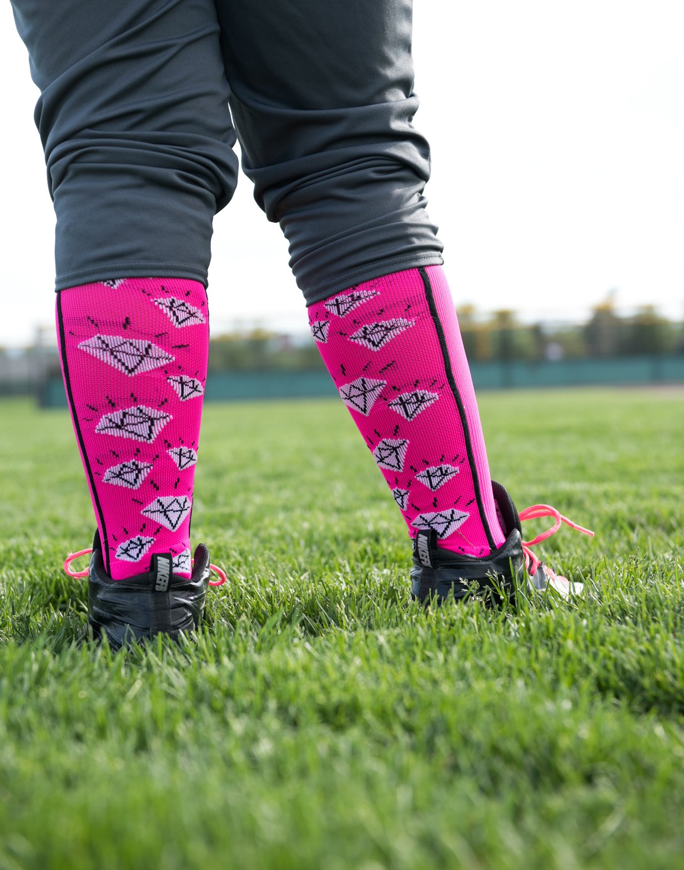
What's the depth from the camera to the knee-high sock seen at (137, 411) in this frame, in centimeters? It's roughly 86.5 centimeters from the lens.
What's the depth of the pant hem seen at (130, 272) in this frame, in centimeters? It's roughly 85.0 centimeters from the lens.
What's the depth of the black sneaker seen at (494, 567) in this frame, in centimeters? It's roughly 95.8 centimeters from the lens.
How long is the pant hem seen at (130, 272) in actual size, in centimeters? Estimated 11.6 centimeters.
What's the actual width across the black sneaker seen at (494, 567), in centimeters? Maybe 10.6 centimeters.
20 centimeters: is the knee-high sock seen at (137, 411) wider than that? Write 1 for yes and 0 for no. 0
